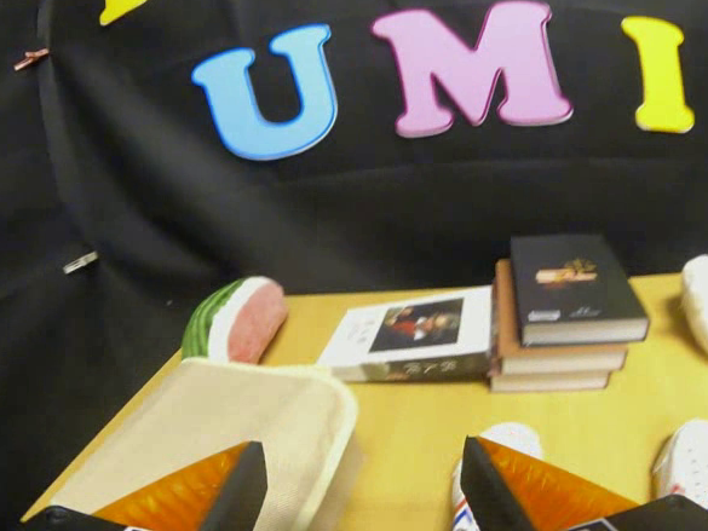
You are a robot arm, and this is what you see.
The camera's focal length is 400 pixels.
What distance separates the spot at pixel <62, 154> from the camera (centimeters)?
90.7 centimeters
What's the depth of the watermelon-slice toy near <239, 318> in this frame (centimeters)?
65.6 centimeters
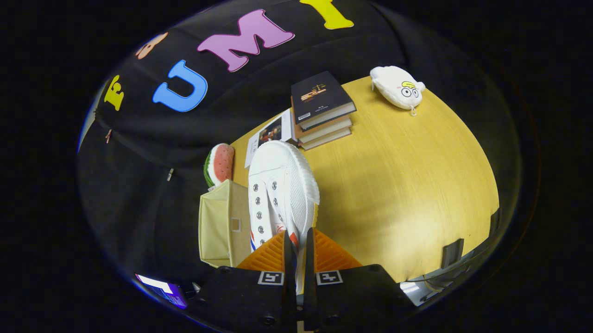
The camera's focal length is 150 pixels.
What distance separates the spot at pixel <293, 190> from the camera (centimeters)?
14.3 centimeters
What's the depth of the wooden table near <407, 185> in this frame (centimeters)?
29.5 centimeters
